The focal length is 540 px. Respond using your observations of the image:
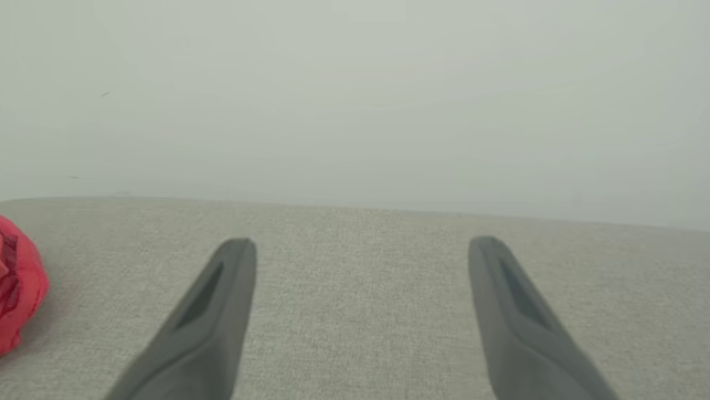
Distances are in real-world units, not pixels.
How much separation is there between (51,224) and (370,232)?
26.5 cm

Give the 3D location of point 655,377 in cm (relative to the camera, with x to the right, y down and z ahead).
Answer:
(16.5, 9.8, 28.4)

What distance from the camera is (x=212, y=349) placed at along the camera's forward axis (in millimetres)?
80

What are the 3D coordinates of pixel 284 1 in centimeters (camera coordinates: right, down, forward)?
(-7.7, -21.7, 59.9)

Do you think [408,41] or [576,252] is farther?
[408,41]

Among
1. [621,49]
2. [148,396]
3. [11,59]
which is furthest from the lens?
[11,59]

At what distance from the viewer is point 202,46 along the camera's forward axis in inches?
24.75

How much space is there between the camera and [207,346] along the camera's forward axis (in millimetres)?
79

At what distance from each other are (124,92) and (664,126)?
2.115 feet

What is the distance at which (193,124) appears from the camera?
2.198 ft

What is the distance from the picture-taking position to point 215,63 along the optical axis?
635mm

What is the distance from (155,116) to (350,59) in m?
0.251

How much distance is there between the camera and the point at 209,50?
62.9 cm

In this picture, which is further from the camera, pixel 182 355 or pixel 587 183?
pixel 587 183

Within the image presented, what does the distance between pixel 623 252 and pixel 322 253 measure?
0.236m

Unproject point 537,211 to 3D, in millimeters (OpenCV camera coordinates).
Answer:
(231, 15, 676)

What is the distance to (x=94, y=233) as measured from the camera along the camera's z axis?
1.434 feet

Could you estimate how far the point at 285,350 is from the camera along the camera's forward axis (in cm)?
30.3

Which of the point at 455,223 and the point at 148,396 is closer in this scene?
the point at 148,396

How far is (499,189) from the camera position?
0.668 metres

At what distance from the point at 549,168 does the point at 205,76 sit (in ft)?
1.397

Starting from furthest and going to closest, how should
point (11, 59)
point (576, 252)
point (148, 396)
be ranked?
point (11, 59) → point (576, 252) → point (148, 396)

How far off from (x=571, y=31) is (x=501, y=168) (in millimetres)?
173
